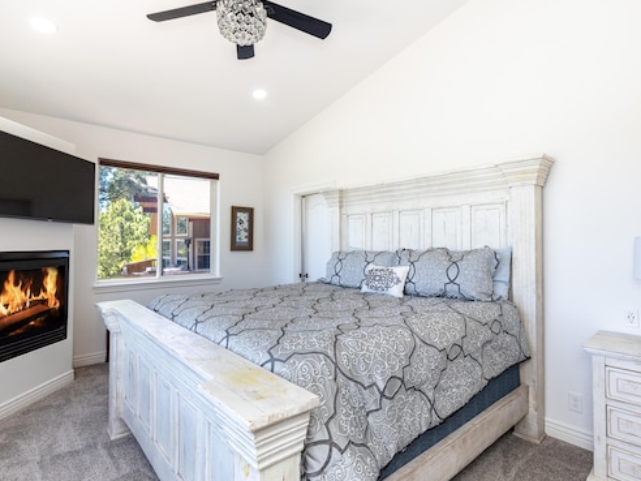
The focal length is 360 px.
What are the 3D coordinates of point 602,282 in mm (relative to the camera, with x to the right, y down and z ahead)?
(1787, 261, 2284)

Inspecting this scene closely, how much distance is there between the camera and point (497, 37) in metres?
2.75

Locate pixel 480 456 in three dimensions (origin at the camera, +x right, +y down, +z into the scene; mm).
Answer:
(965, 1305, 2207)

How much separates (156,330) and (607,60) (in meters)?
3.11

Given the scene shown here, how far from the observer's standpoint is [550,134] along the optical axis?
8.15 feet

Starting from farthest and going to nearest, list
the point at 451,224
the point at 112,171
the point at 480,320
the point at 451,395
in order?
the point at 112,171 → the point at 451,224 → the point at 480,320 → the point at 451,395

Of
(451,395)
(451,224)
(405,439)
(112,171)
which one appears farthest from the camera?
(112,171)

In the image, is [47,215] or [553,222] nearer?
[553,222]

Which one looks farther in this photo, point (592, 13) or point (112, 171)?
point (112, 171)

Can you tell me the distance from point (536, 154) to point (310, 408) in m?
2.39

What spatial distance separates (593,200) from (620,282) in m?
0.53

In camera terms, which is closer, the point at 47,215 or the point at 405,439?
the point at 405,439

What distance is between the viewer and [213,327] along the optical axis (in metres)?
1.75

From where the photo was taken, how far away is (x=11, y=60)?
269cm

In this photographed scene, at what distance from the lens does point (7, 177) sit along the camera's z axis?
2.58 metres

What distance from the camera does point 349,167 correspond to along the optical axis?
3.98 m

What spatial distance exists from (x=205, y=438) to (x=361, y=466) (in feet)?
1.97

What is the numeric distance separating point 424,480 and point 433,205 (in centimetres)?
212

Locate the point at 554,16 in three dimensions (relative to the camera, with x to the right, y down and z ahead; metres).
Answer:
(1.62, -1.56, 2.45)

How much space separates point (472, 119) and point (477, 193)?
0.62 meters

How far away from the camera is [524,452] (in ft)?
7.42

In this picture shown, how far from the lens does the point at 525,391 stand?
8.03ft

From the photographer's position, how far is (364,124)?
381 centimetres
